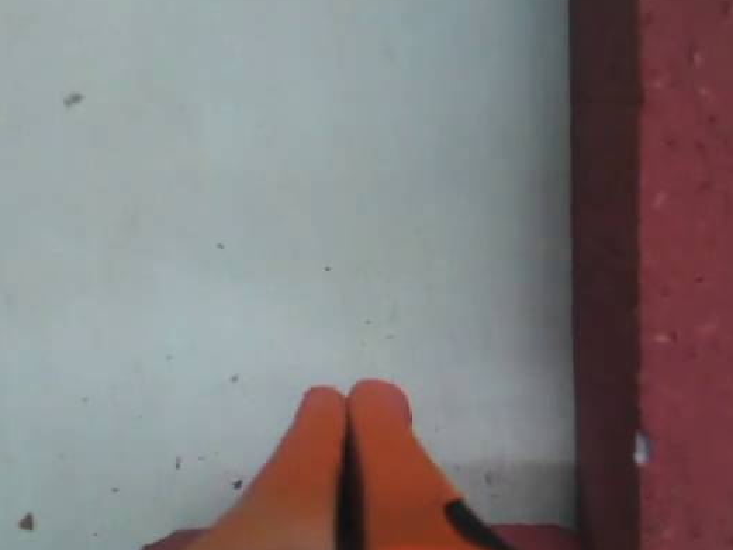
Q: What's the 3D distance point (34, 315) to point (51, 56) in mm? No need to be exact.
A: 63
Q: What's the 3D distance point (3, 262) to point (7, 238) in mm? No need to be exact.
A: 6
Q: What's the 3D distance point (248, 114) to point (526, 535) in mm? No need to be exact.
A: 117
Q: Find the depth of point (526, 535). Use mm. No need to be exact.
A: 164
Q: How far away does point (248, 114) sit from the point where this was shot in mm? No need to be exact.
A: 160
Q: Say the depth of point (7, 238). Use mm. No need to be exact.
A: 170
